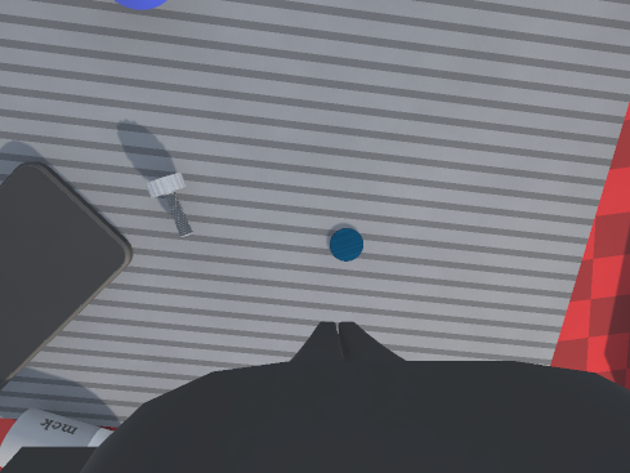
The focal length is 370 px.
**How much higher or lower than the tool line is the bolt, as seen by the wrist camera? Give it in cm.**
2.4 up

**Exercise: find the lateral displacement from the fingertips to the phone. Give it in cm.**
18.0 left

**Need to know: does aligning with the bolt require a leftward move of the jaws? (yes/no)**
Yes.

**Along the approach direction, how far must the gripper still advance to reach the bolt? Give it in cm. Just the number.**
10.5

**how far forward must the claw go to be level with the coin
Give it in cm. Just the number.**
12.1

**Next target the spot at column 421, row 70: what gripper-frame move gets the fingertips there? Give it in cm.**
5.5 right; 8.4 up; 12.9 forward

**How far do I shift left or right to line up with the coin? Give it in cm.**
1.8 right

